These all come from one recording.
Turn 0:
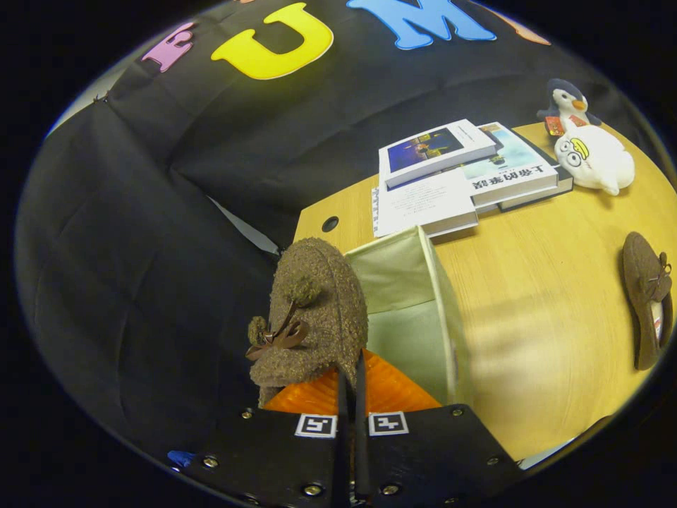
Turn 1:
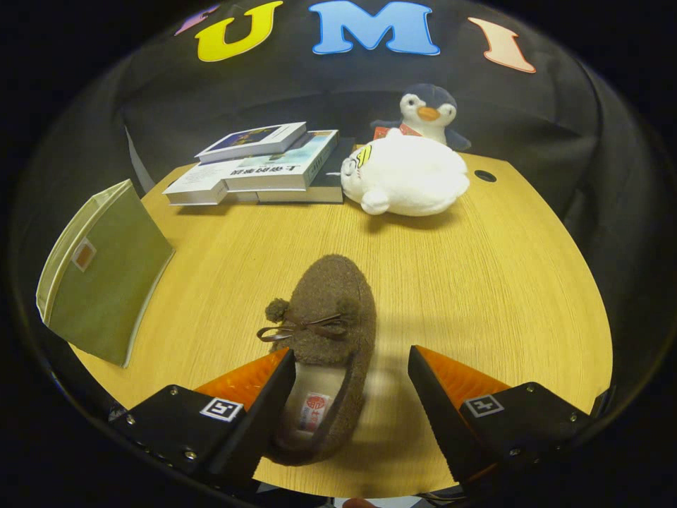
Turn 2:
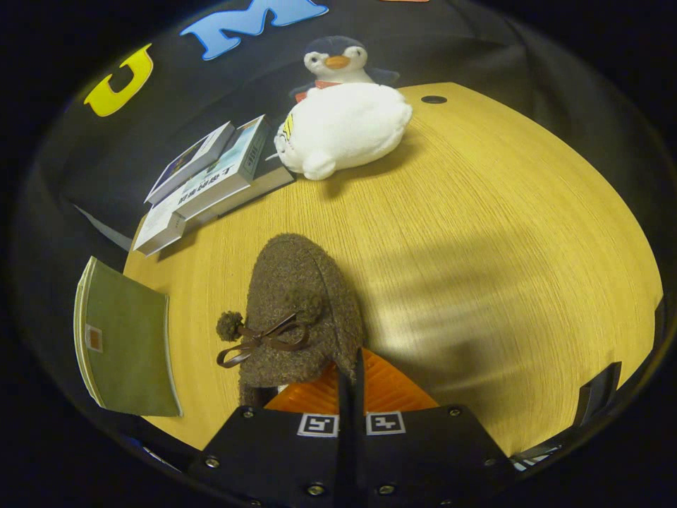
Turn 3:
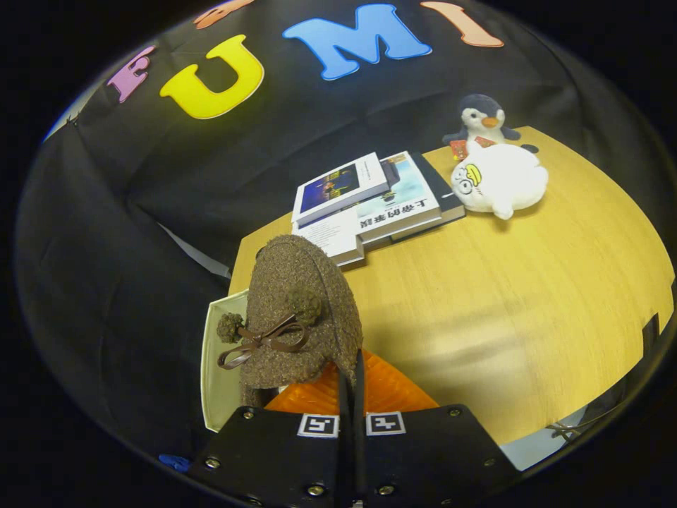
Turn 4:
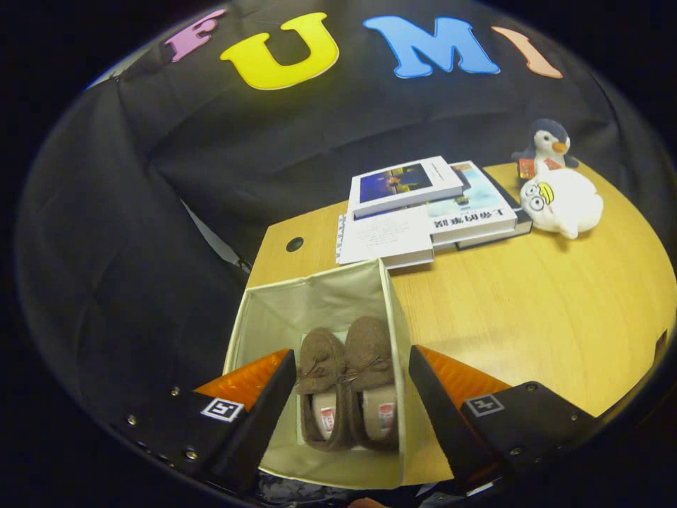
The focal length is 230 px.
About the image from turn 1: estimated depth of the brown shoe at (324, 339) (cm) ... 16
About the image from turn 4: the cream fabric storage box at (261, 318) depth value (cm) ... 31
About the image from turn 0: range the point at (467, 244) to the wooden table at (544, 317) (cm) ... 19
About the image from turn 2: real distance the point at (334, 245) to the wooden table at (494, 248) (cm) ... 16
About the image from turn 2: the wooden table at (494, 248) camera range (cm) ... 18
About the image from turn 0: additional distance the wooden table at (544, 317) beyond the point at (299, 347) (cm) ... 8
